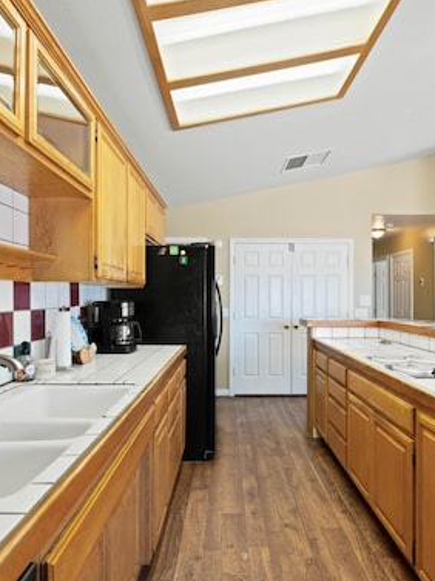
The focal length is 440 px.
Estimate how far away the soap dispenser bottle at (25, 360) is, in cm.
191.5
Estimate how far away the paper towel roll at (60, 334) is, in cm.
213.9
